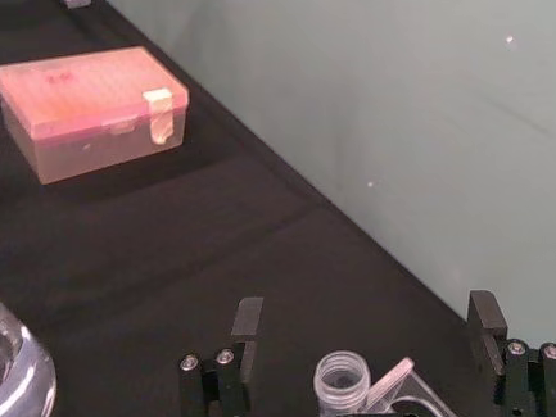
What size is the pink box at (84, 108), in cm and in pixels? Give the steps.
Actual span ~ 13.0 cm
Opposite edges: (8, 128), (180, 83)
Span in the image = sqrt((180 - 8)**2 + (128 - 83)**2) = 178 px
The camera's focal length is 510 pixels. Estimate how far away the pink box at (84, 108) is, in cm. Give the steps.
Depth = focal length * actual span / span in the image = 510 * 13.0 / 178 = 37.2 cm
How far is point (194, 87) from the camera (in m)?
0.512
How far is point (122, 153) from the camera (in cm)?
39.3
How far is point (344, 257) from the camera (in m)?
0.372
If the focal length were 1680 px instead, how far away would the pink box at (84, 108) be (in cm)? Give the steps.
Depth = focal length * actual span / span in the image = 1680 * 13.0 / 178 = 122.7 cm
